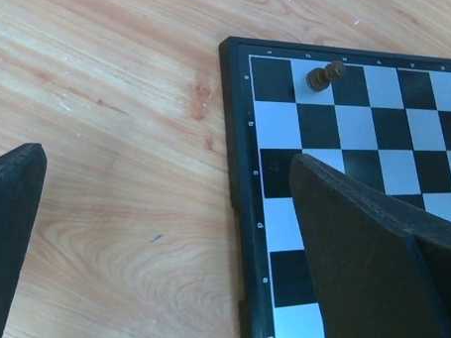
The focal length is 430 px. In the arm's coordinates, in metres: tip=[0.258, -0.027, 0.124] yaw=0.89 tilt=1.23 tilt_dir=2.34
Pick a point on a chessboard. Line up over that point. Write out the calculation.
Chessboard: pixel (387, 124)
Where the gripper would land: (108, 197)
Error right in the image ~ 0.197 m
Error up in the image ~ 0.060 m
Image right, in the arm's axes = (cos(yaw), sin(yaw)) = (cos(0.89), sin(0.89)) = (0.629, 0.777)
Image up, in the arm's axes = (-sin(yaw), cos(yaw)) = (-0.777, 0.629)
Move = error right * image right + error up * image up = 0.197 * (0.629, 0.777) + 0.060 * (-0.777, 0.629) = (0.077, 0.191) m
Goal = tip + move = (0.258, -0.027) + (0.077, 0.191) = (0.335, 0.164) m
Length of the move = sqrt(0.077**2 + 0.191**2) = 0.206 m
Lined up already (within 0.02 m)? 0.206 >= 0.02, so no
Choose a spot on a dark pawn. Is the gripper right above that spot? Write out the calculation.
Dark pawn: pixel (322, 76)
Where the gripper would land: (108, 197)
Error right in the image ~ 0.135 m
Error up in the image ~ 0.084 m
Image right, in the arm's axes = (cos(yaw), sin(yaw)) = (cos(0.89), sin(0.89)) = (0.629, 0.777)
Image up, in the arm's axes = (-sin(yaw), cos(yaw)) = (-0.777, 0.629)
Move = error right * image right + error up * image up = 0.135 * (0.629, 0.777) + 0.084 * (-0.777, 0.629) = (0.020, 0.158) m
Goal = tip + move = (0.258, -0.027) + (0.020, 0.158) = (0.278, 0.131) m
Length of the move = sqrt(0.020**2 + 0.158**2) = 0.159 m
Lined up (within 0.02 m)? 0.159 >= 0.02, so no
